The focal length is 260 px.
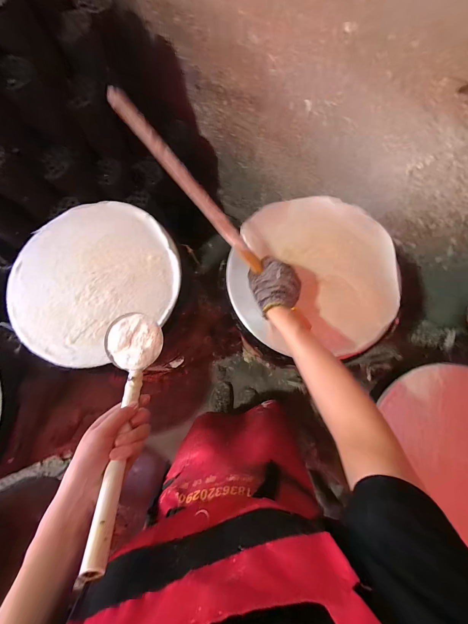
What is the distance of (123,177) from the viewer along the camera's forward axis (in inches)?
35.87

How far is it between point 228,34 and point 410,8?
471mm

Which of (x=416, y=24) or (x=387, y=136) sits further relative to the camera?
(x=387, y=136)

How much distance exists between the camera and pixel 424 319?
1.30 m

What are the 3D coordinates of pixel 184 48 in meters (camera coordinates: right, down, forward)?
(-0.162, -0.860, 0.854)

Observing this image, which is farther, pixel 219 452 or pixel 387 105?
pixel 387 105

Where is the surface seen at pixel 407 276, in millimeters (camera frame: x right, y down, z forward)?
(839, -172, 1266)

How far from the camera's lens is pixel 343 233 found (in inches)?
23.33

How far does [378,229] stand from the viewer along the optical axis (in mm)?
581

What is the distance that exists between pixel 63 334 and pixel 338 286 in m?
0.59

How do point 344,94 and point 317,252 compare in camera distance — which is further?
point 344,94

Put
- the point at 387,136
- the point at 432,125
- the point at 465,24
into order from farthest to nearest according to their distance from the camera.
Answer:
the point at 387,136
the point at 432,125
the point at 465,24

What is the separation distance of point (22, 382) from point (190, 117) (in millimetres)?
1128

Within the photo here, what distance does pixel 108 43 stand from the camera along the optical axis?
0.77 metres

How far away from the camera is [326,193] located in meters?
1.07

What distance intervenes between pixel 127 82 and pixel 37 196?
0.48 metres

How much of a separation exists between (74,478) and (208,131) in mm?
1261

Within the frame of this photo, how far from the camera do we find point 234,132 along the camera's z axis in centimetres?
104.3

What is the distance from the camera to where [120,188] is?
3.020 feet

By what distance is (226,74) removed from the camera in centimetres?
86.0

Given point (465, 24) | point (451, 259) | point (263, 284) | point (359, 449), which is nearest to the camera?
point (359, 449)

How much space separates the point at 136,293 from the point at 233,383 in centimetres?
87.4

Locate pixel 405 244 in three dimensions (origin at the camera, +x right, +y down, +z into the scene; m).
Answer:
(0.721, -0.285, 1.105)
